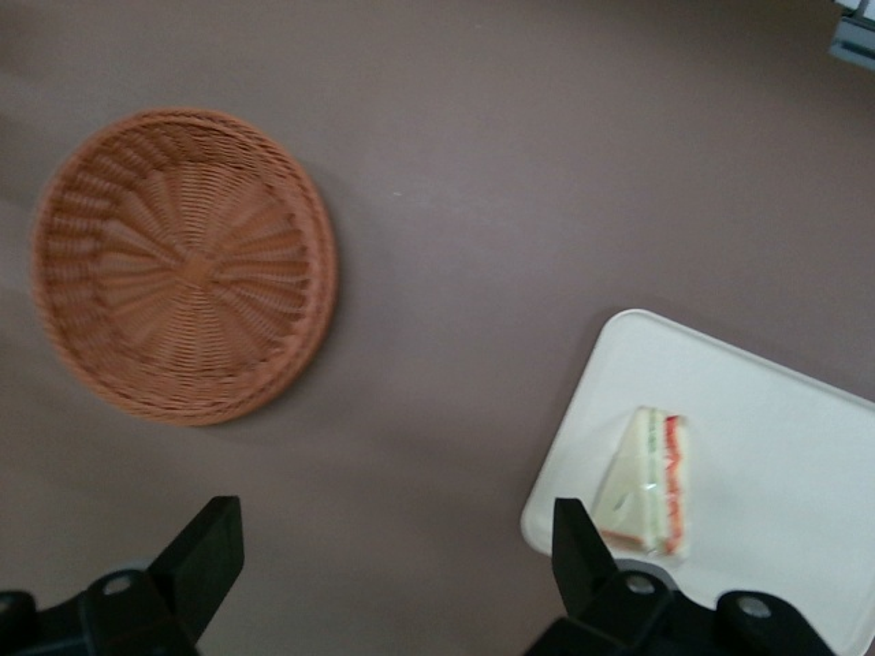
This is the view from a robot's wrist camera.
(1) Which is wider in real life, the basket seen at (185, 267) or the sandwich?
Solution: basket
(2) Across the image, toward the basket seen at (185, 267), which way does the tray seen at (779, 453) need to go? Left or right?
Solution: left
(3) If the basket seen at (185, 267) marks the destination, how far should the sandwich seen at (650, 481) travel left/right, up/down and forward/back as the camera sees it? (Unit: millimeters) Use signs: + is right and down and forward.
Solution: (-460, -211, 15)
(4) Answer up or down. In the frame, which way is the basket seen at (185, 267) from the tray seen at (779, 453)?
Solution: up
